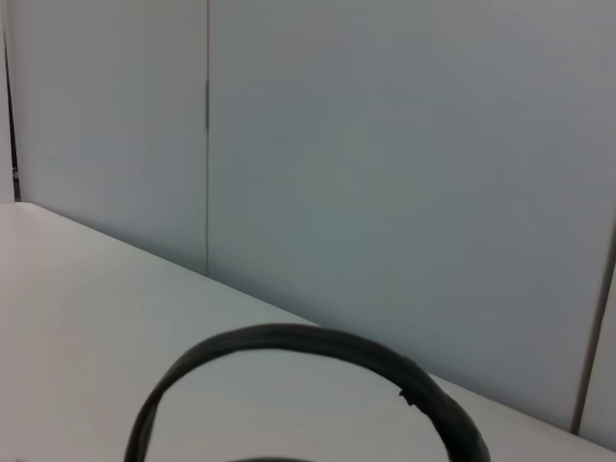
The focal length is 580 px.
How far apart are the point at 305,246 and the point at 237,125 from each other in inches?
5.45

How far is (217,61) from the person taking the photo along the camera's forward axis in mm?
572

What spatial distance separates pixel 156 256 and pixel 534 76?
18.50 inches

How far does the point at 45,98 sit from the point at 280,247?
419mm

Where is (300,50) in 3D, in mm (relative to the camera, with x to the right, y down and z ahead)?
(-12, -158, 507)

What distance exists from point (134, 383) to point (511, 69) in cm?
34.2

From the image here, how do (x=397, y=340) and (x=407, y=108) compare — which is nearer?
(x=407, y=108)

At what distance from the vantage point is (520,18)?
0.389 m

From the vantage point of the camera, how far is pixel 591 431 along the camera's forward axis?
408 mm

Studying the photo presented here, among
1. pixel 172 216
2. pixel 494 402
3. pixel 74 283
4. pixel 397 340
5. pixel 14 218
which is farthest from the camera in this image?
pixel 14 218

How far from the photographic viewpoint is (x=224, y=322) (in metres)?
0.524

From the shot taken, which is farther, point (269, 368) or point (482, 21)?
point (269, 368)

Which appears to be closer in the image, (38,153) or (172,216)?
(172,216)

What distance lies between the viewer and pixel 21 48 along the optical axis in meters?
0.778

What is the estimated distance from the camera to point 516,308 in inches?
16.97

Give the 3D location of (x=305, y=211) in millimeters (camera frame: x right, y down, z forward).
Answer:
(-8, -19, 539)

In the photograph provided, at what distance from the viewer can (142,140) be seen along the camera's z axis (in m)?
0.665

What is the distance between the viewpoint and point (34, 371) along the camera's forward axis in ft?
1.396

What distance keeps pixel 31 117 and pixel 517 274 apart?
675 mm

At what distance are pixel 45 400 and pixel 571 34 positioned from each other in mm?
416

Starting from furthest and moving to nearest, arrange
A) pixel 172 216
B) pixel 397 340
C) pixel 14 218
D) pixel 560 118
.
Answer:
pixel 14 218 > pixel 172 216 > pixel 397 340 > pixel 560 118

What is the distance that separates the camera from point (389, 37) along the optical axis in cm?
45.2

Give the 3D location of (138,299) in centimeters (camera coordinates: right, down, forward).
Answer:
(-16.8, 6.4, 55.8)
